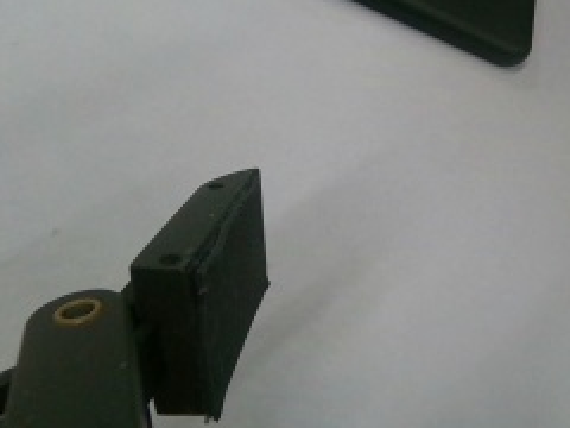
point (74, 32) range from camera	18.1 centimeters.
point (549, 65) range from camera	22.1 centimeters.
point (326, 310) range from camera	15.3 centimeters.
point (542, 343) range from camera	16.0 centimeters.
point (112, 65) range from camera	17.8 centimeters.
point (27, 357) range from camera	6.6 centimeters.
